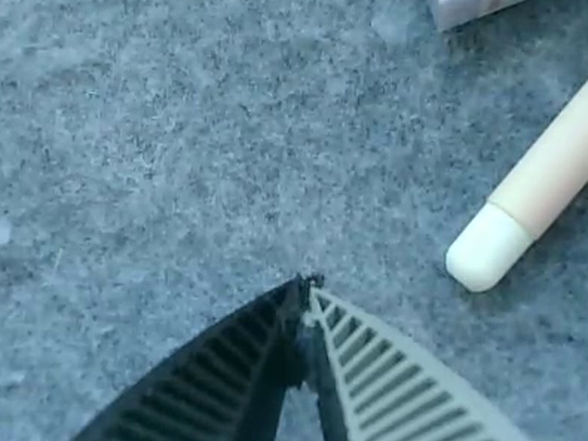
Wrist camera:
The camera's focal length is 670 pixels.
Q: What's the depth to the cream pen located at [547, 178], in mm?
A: 127 millimetres.
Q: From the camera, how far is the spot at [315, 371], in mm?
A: 117 millimetres.
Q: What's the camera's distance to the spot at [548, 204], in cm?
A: 12.7 centimetres.
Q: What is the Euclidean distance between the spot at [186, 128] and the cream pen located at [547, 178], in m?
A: 0.078 metres.
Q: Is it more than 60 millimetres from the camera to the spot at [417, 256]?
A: Yep.
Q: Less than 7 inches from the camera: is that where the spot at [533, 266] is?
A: Yep.
